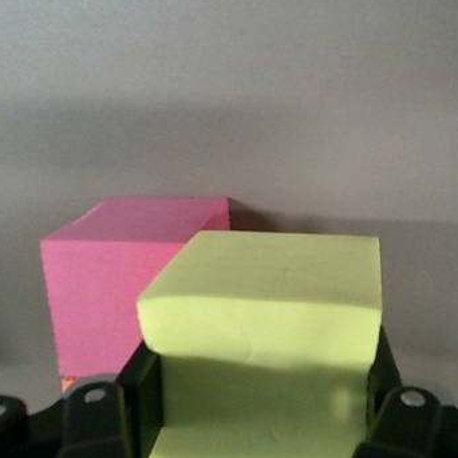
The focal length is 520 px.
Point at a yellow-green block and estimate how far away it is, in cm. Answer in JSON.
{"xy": [261, 320], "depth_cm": 13.5}
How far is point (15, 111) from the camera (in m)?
0.246
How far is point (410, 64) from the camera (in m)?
0.225
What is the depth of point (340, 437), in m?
0.140
